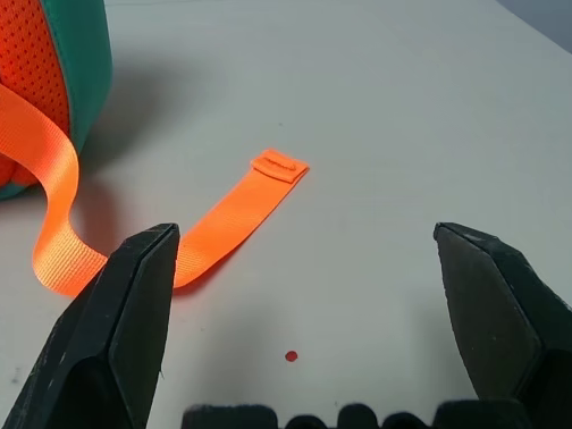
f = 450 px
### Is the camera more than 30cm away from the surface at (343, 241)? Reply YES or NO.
NO

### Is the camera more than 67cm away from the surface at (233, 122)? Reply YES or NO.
NO

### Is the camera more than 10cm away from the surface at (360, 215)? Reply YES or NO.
YES

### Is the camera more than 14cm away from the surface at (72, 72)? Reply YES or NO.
YES

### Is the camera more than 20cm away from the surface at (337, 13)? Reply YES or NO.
YES

